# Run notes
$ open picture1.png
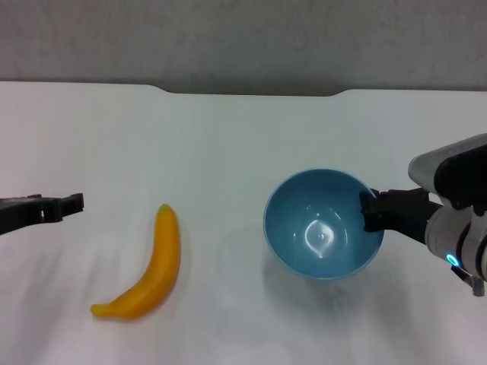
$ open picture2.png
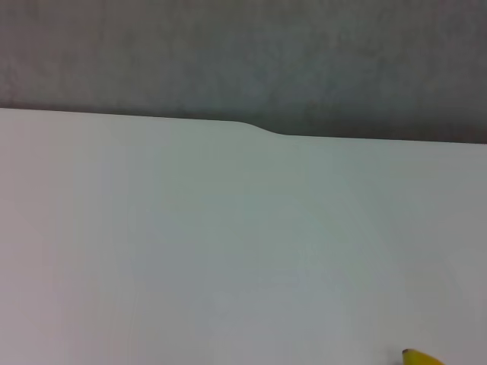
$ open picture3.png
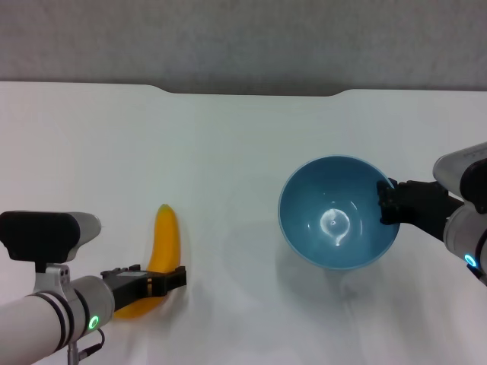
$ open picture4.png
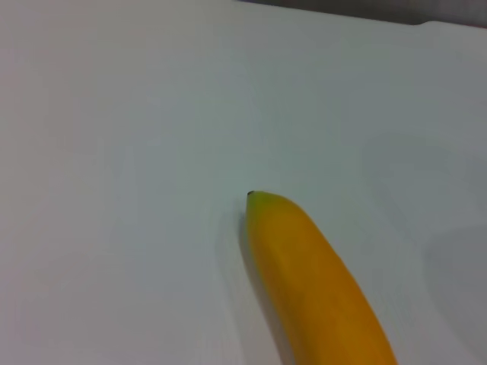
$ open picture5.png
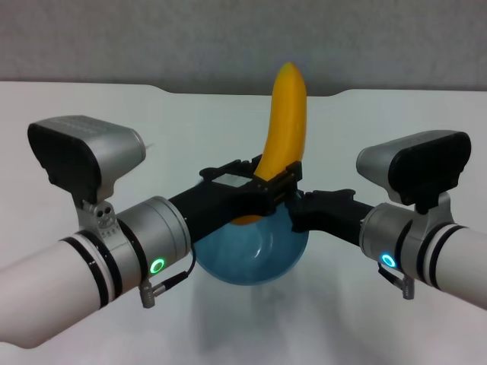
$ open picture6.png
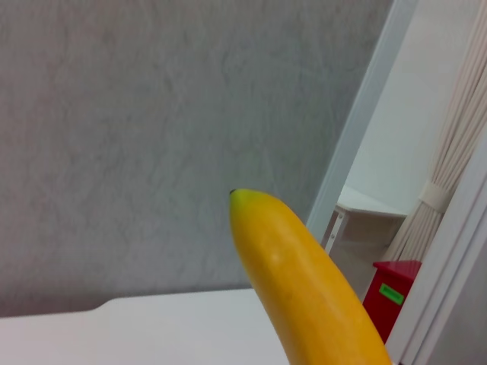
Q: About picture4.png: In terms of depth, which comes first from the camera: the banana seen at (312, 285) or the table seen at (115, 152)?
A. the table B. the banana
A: B.
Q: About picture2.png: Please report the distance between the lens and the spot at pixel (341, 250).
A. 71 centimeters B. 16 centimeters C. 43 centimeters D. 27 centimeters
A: C.
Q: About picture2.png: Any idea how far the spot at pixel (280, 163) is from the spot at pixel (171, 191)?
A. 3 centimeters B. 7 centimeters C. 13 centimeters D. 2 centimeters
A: C.
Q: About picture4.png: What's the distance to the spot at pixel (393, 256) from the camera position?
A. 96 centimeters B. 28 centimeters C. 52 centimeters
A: B.
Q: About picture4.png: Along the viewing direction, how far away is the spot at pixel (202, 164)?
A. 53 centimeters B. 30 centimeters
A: B.
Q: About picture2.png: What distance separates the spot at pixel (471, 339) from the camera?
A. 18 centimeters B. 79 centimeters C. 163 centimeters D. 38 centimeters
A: D.
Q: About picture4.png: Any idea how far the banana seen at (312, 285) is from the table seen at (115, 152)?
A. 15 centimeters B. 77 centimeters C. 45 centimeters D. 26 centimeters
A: A.
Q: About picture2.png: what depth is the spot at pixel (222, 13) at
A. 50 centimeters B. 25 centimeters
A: A.
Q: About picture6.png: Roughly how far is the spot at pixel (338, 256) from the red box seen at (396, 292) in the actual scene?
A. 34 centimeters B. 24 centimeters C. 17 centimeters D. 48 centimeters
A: A.
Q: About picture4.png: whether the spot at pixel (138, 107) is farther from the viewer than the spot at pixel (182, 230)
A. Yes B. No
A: A.
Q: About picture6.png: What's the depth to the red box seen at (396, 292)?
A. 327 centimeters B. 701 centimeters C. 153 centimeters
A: C.
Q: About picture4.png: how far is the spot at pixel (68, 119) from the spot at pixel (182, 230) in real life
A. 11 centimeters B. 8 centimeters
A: A.
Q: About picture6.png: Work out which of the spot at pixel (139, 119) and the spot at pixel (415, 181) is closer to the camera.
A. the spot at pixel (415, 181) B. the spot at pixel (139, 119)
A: B.
